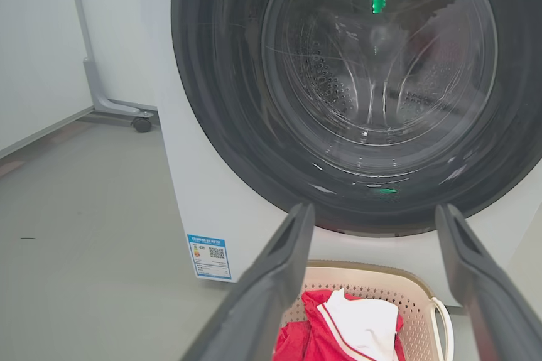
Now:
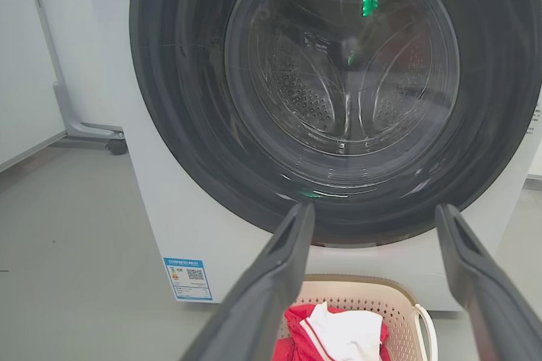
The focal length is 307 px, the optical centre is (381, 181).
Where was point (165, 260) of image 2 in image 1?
[188, 237]
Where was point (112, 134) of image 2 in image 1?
[137, 111]
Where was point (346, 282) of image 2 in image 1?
[363, 270]
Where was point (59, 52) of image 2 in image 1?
[90, 28]
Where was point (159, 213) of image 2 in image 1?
[185, 191]
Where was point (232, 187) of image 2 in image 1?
[260, 169]
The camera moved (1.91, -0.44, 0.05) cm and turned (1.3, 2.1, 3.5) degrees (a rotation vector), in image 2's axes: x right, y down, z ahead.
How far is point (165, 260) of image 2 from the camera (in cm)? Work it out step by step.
Match in image 1: (188, 237)
Lens distortion: too large to triangulate
Estimated depth ≈ 49.3 cm
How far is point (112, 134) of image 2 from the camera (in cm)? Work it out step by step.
Match in image 1: (137, 111)
Lens distortion: too large to triangulate
Estimated depth ≈ 98.7 cm
